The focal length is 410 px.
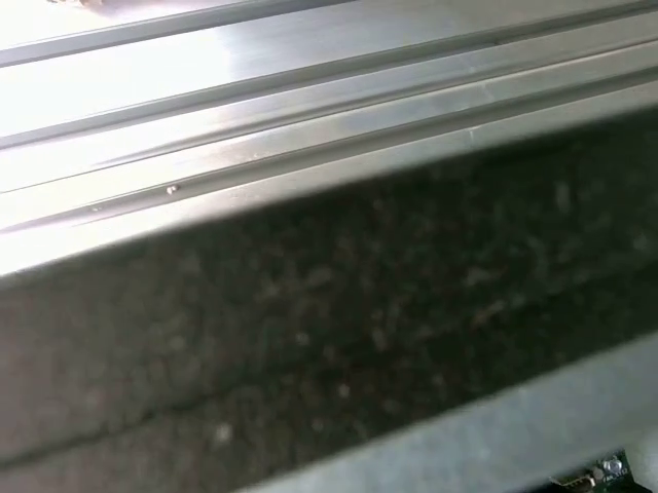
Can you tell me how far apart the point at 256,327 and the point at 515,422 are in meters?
0.121

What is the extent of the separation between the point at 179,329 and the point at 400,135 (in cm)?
13.1

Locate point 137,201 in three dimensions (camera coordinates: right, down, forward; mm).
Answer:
(-82, -22, 175)

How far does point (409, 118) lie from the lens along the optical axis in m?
0.197

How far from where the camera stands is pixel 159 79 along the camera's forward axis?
0.602 ft

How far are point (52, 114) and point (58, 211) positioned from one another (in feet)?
0.144

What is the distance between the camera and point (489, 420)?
17.4 centimetres

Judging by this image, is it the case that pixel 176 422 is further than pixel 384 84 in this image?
No

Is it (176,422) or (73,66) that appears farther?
(73,66)

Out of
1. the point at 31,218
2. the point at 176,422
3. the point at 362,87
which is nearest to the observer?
the point at 176,422

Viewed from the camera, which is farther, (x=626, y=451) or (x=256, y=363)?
(x=626, y=451)

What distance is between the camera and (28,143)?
0.173m

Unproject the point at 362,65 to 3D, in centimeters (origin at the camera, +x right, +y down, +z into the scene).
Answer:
(1.7, -9.1, 19.6)

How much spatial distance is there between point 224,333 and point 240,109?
0.104 metres

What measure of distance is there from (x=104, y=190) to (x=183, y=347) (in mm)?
82

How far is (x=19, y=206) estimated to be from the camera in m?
0.169

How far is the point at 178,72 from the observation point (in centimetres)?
18.5

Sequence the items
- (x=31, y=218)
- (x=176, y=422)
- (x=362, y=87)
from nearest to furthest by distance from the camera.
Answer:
(x=176, y=422)
(x=31, y=218)
(x=362, y=87)

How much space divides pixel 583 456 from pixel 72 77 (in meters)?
0.283

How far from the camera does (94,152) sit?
0.176 metres

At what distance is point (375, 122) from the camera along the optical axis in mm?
194

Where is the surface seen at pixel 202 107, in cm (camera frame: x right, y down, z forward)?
(-5.8, -6.6, 18.5)

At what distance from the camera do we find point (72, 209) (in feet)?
0.562
